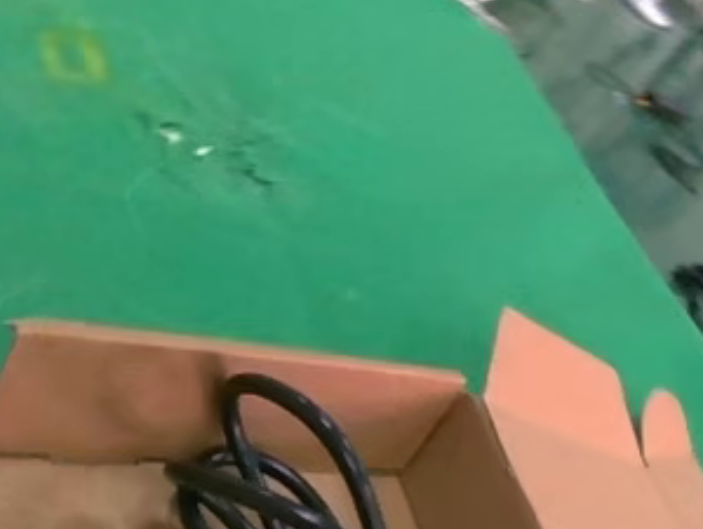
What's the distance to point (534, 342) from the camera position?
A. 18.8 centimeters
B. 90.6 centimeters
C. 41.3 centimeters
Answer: C
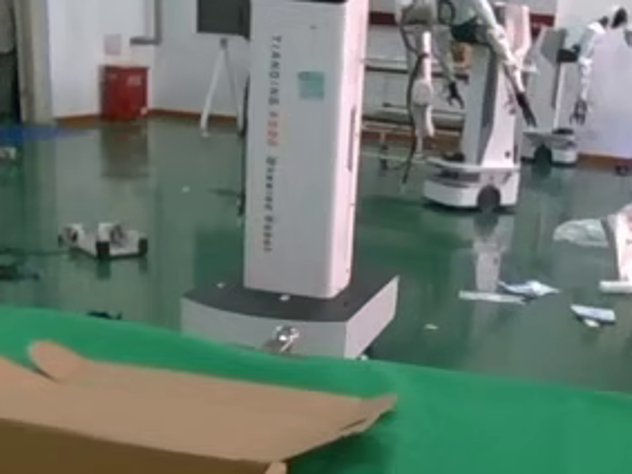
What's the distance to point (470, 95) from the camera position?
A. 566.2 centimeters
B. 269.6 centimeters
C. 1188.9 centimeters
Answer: A
